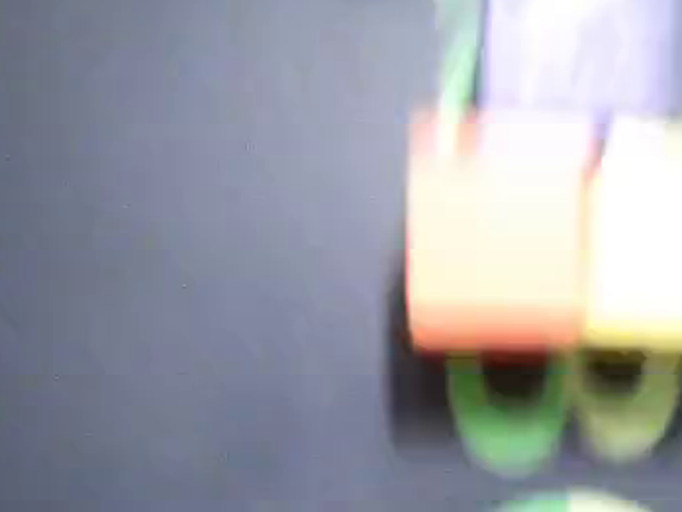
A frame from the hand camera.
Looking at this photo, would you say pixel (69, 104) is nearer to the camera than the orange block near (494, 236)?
No
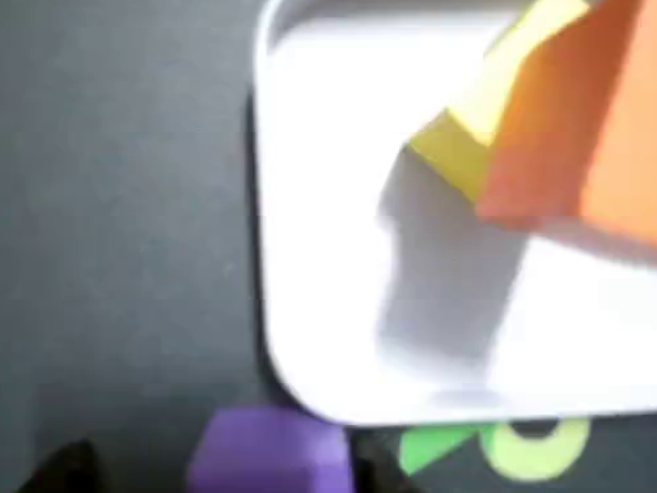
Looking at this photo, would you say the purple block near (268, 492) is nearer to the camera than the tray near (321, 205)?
Yes
